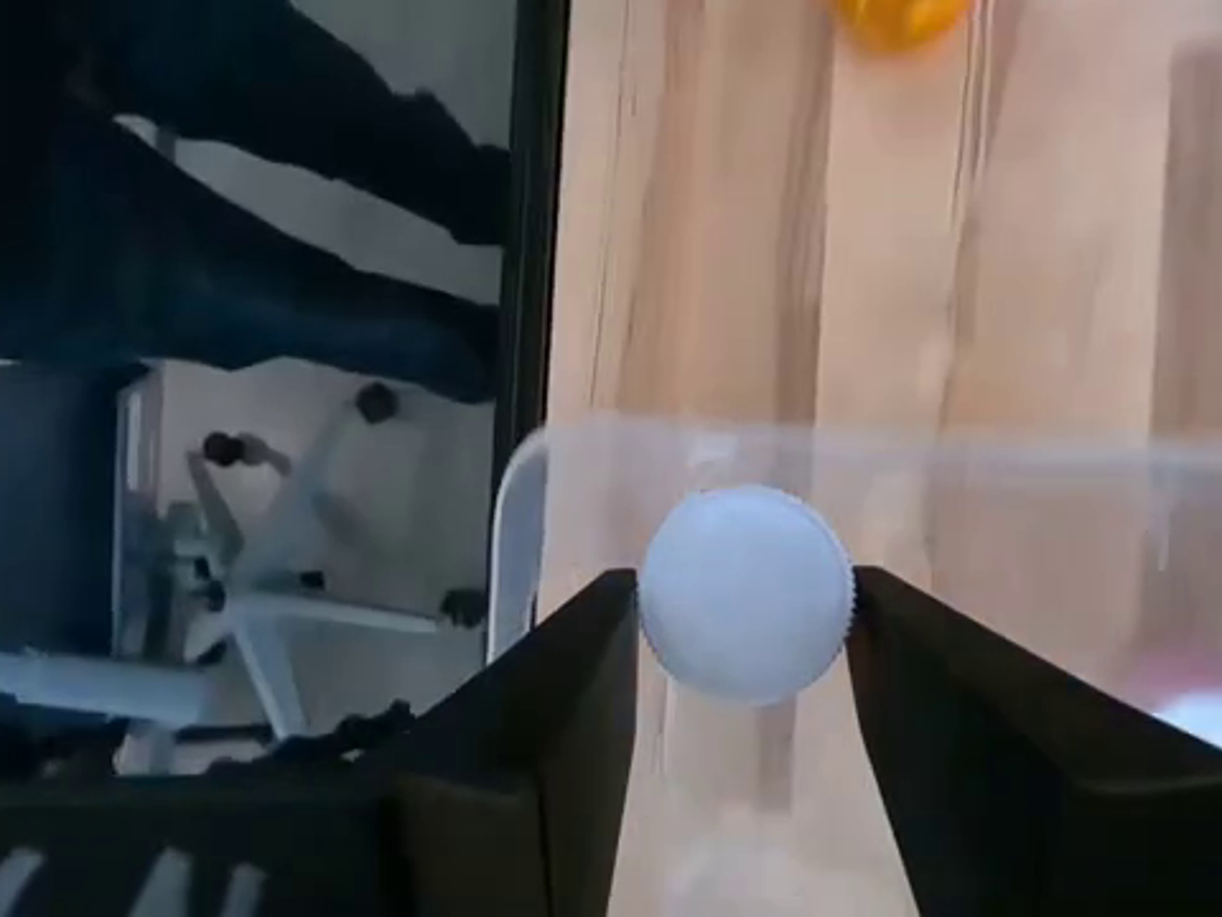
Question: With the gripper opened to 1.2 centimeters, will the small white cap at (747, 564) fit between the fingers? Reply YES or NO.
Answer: NO

